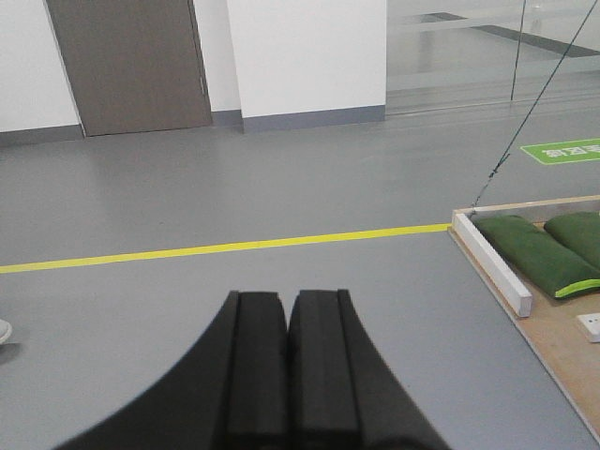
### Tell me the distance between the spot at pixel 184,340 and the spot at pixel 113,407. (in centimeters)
~26.8 centimeters

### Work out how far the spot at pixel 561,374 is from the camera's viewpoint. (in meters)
~1.131 meters

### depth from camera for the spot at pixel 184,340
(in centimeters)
~136.9 centimeters

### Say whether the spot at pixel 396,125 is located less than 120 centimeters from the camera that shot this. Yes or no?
No

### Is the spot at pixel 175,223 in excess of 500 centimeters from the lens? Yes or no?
No

